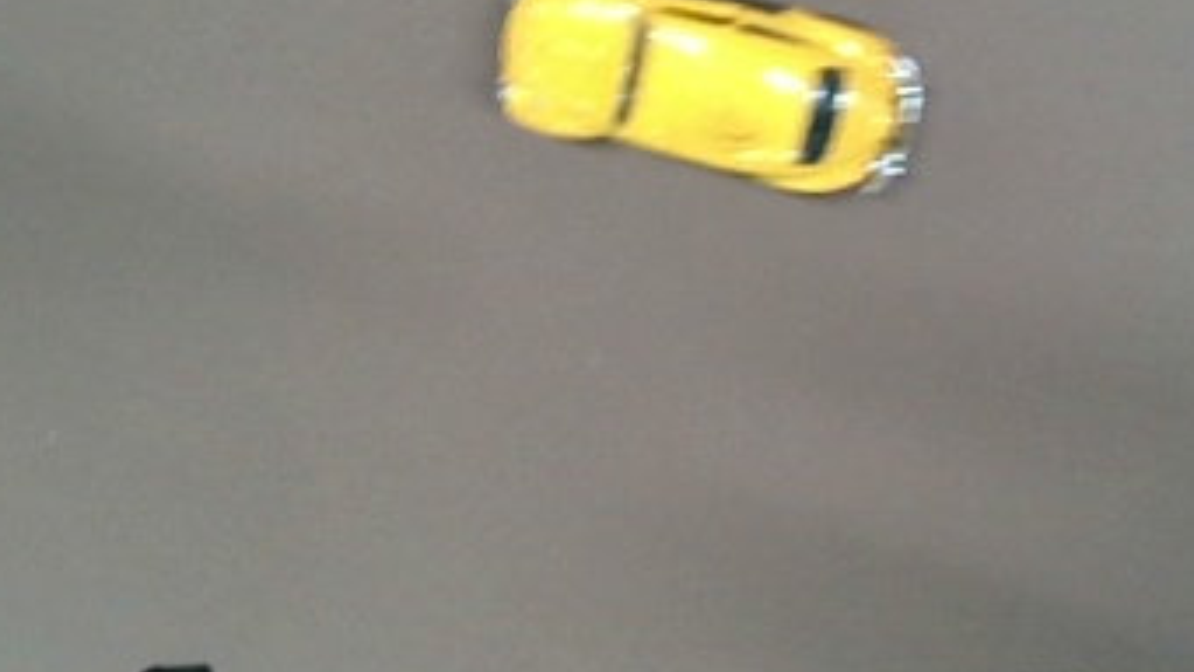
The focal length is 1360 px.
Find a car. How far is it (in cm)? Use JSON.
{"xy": [712, 71], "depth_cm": 33.7}
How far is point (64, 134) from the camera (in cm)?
39.3
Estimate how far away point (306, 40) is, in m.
0.382
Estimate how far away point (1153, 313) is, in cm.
38.0
